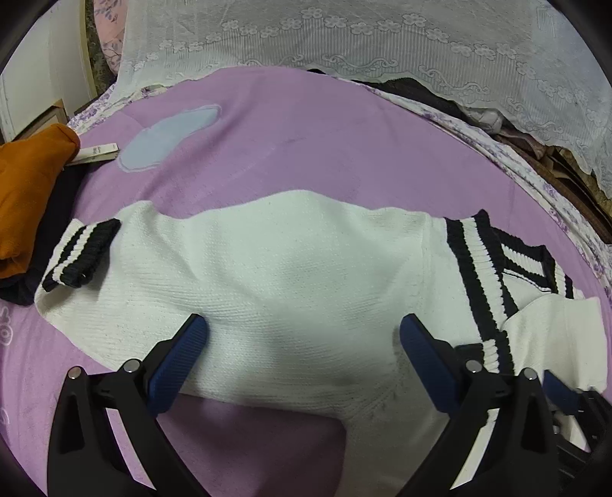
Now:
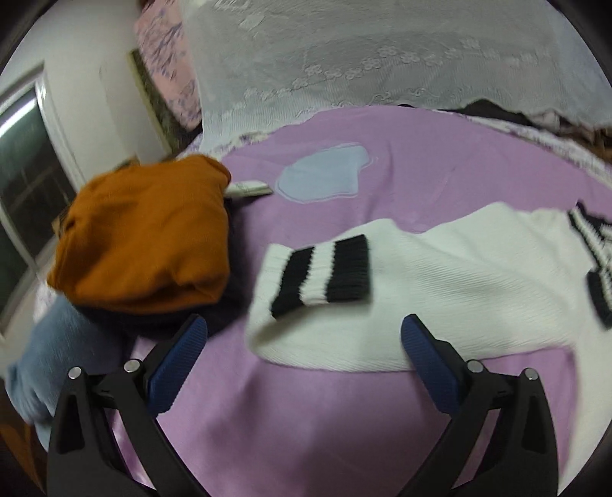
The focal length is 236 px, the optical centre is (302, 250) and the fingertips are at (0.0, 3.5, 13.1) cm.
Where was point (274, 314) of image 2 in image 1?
[46, 288]
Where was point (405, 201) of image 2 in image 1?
[208, 175]
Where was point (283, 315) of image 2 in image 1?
[53, 289]
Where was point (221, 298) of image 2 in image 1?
[28, 269]
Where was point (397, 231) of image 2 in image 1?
[142, 218]
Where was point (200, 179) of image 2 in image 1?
[33, 160]
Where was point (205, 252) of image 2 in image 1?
[11, 235]
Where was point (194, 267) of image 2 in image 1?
[5, 247]
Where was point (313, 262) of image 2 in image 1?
[77, 243]
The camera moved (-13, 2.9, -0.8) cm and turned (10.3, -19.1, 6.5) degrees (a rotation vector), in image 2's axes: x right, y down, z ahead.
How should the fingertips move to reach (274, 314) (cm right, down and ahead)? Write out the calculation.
Same point in image 1: (46, 288)
Lens distortion: too large to triangulate
Depth by eye ≈ 14.9 cm
Right of the camera = (x − centre x) × depth ÷ focal length = (274 − 302) × 14.9 ÷ 236 = -1.8 cm
Down from the camera = (y − centre y) × depth ÷ focal length = (314 − 250) × 14.9 ÷ 236 = 4.0 cm
From the fingertips = (right, down, depth) − fingertips = (-1.8, 4.0, 14.9) − (0.0, 3.5, 13.1) = (-1.8, 0.5, 1.8) cm
If I closed now, would that point be between the fingertips? no
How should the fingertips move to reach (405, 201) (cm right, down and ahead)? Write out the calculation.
Same point in image 1: (208, 175)
Lens distortion: too large to triangulate
Depth by eye ≈ 22.7 cm
Right of the camera ≈ 10.7 cm
Down from the camera ≈ -5.2 cm
From the fingertips = (right, down, depth) − fingertips = (10.7, -5.2, 22.7) − (0.0, 3.5, 13.1) = (10.7, -8.7, 9.6) cm
If I closed now, would that point be between the fingertips? no
